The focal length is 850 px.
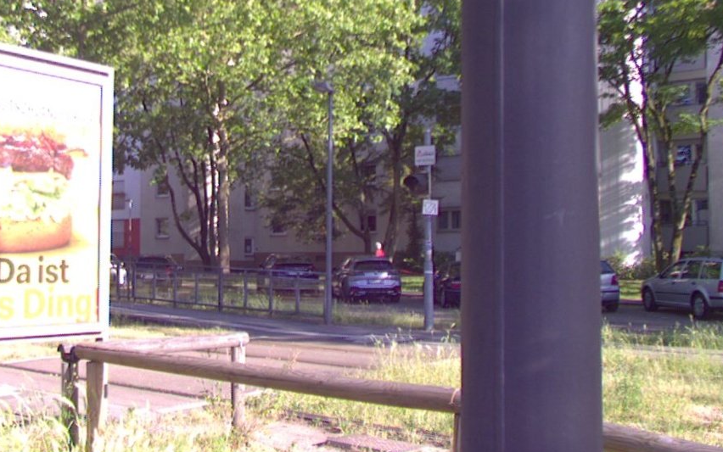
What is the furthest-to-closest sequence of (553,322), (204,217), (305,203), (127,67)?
(204,217) → (305,203) → (127,67) → (553,322)

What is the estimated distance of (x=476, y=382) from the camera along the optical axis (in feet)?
29.1

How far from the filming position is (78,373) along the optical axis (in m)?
9.37

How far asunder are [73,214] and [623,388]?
5313mm

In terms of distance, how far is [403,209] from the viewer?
148 feet

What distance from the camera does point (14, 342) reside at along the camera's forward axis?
5401 mm

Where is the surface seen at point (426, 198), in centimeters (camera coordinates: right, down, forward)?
(342, -150, 4824)

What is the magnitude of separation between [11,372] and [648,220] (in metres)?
36.4

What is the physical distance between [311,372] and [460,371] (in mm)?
1830

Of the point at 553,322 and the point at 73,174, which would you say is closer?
the point at 73,174

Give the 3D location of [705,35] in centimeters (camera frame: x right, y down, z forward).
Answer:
(1346, -739, 3663)

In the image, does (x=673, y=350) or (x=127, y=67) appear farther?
(x=127, y=67)

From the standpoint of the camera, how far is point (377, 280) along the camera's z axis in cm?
2626

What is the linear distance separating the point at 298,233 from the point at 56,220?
46356 millimetres

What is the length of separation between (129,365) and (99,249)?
188 inches

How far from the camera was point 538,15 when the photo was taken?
2.03m

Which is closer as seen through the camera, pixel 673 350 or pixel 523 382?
pixel 523 382

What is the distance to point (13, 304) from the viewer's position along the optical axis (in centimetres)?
536

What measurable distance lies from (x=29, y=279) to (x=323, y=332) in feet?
33.0

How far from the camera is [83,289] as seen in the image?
5.87 m

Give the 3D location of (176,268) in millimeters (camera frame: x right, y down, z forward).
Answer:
(-4205, 932, 18846)

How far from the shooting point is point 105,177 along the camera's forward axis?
19.8 feet

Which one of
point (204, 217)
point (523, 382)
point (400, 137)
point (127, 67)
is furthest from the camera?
point (204, 217)
